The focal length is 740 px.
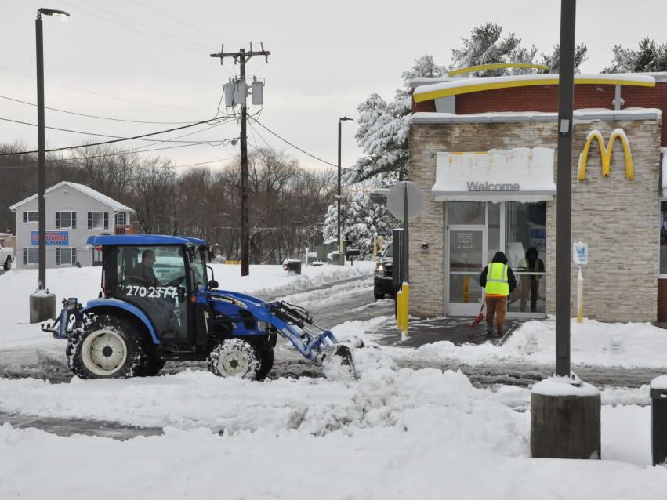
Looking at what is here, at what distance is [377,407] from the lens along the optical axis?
26.8 feet

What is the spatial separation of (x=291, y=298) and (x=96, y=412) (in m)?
15.3

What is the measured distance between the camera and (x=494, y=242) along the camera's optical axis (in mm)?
18217

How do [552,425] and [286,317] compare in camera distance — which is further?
[286,317]

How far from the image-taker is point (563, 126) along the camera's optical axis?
666 centimetres

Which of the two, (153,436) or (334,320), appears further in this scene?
(334,320)

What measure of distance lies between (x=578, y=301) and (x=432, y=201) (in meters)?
4.11

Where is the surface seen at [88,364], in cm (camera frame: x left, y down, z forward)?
(333, 155, 1008)

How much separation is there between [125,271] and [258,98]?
72.8 ft

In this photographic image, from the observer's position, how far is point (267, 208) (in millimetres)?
72183

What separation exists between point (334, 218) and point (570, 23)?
186 ft

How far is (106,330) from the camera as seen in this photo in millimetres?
9990

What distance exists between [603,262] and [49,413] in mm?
13117

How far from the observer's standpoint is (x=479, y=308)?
18260mm

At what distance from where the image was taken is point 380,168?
47.2 m

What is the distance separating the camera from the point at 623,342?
13905mm

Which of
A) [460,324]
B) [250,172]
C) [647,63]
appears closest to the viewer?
[460,324]

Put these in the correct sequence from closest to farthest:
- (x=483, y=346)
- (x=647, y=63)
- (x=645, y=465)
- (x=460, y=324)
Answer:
(x=645, y=465) → (x=483, y=346) → (x=460, y=324) → (x=647, y=63)

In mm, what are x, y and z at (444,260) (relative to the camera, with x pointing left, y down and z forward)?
(-2689, 257, 18125)

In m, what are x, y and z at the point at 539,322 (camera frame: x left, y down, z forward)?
(-4.53, 1.59, 16.40)

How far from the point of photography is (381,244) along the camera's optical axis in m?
55.8

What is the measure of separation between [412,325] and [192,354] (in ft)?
24.9

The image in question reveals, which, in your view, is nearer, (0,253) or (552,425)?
(552,425)
